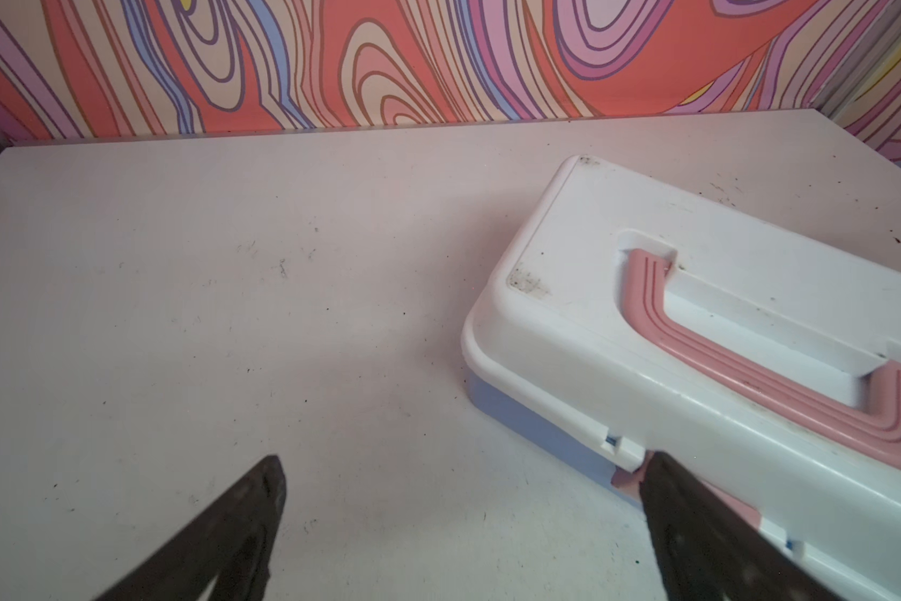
[request] left/right distance from the fingertips to the pink handle
Round it.
[reply] 17 cm right
[request] How far ahead, along the approach direction, is the pink handle from the gripper fingers? Round it.
[reply] 4 cm
